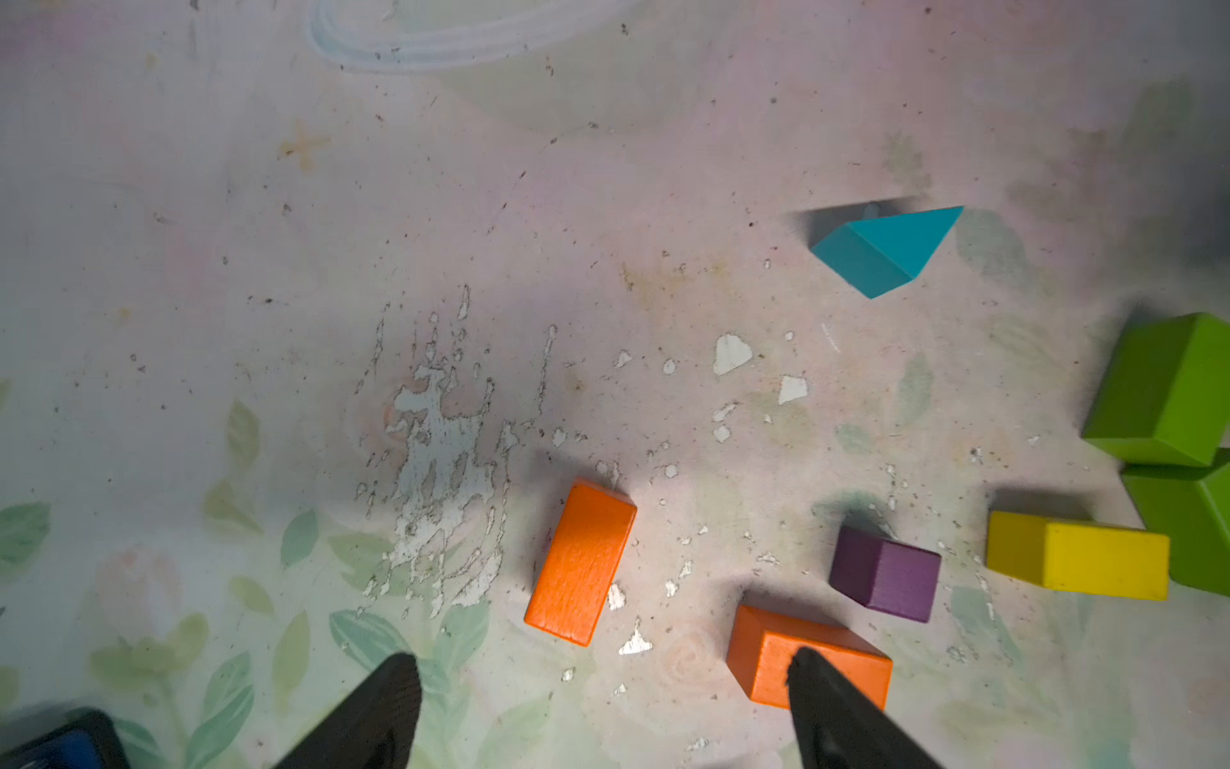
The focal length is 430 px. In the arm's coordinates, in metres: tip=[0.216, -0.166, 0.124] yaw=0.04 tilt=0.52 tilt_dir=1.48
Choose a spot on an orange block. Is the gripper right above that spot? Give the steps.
Orange block: at (599, 514)
Spot straight below the gripper: (591, 539)
Gap right in the picture ≈ 0.003 m
Gap up in the picture ≈ 0.010 m
Picture right, in the arm's axes = (cos(yaw), sin(yaw)) = (cos(0.04), sin(0.04)) = (0.999, 0.040)
Picture up, in the arm's axes = (-sin(yaw), cos(yaw)) = (-0.040, 0.999)
Move = gap right × picture right + gap up × picture up = 0.003 × (0.999, 0.040) + 0.010 × (-0.040, 0.999) = (0.003, 0.010) m
Goal = tip + move = (0.216, -0.166) + (0.003, 0.010) = (0.219, -0.156) m
Length of the move = √(0.003² + 0.010²) = 0.010 m
Lined up (within 0.02 m)? 0.010 < 0.02, so yes
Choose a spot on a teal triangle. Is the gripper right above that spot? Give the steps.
Teal triangle: at (907, 236)
Spot straight below the gripper: (591, 539)
Gap right in the picture ≈ 0.139 m
Gap up in the picture ≈ 0.121 m
Picture right, in the arm's axes = (cos(yaw), sin(yaw)) = (cos(0.04), sin(0.04)) = (0.999, 0.040)
Picture up, in the arm's axes = (-sin(yaw), cos(yaw)) = (-0.040, 0.999)
Move = gap right × picture right + gap up × picture up = 0.139 × (0.999, 0.040) + 0.121 × (-0.040, 0.999) = (0.134, 0.126) m
Goal = tip + move = (0.216, -0.166) + (0.134, 0.126) = (0.350, -0.040) m
Length of the move = √(0.134² + 0.126²) = 0.184 m
Lined up (within 0.02 m)? 0.184 ≥ 0.02, so no
